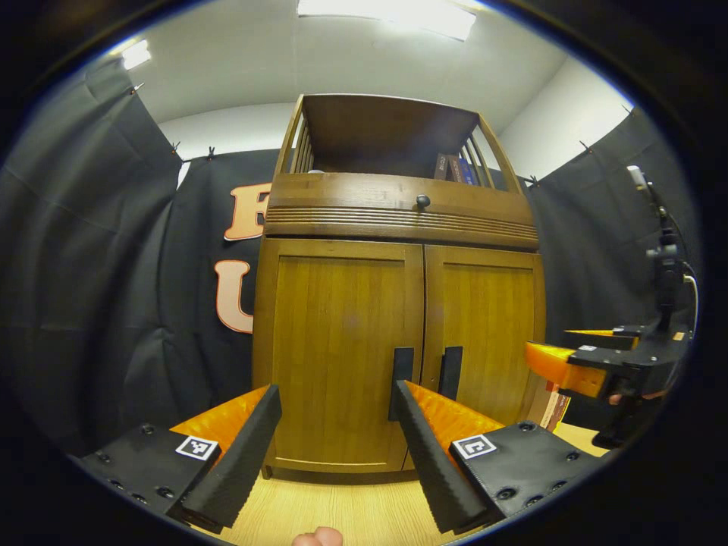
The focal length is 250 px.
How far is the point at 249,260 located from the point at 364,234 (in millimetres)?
622

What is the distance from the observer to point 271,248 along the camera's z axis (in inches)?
15.37

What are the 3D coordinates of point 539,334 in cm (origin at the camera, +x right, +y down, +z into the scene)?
(37.9, 14.4, 40.3)

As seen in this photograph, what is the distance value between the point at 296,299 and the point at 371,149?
754mm

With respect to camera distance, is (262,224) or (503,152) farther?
(262,224)

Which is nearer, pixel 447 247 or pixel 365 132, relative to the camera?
pixel 447 247

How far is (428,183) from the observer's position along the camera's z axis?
45.4 cm

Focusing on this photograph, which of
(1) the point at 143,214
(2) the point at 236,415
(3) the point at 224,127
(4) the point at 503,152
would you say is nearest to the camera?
(2) the point at 236,415

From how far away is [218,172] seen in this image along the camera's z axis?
0.978m

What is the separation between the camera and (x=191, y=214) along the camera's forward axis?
89.5 centimetres

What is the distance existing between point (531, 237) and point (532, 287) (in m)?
0.120

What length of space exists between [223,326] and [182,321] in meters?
0.202

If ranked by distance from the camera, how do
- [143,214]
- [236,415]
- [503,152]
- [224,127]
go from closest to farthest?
[236,415]
[503,152]
[143,214]
[224,127]

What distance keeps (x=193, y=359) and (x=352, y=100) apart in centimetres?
128.3

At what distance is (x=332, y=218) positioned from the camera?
416 millimetres

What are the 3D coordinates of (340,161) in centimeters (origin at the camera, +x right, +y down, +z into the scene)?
(-8.1, -50.3, 86.4)

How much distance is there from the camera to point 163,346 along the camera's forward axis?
69.0 centimetres

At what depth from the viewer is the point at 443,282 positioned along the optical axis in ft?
1.338

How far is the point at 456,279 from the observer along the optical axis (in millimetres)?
412

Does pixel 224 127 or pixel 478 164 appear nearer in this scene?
pixel 478 164

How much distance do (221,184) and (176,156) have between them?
0.374m

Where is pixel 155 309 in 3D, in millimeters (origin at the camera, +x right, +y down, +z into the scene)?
(-835, 168, 704)

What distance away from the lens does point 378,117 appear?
2.186 ft
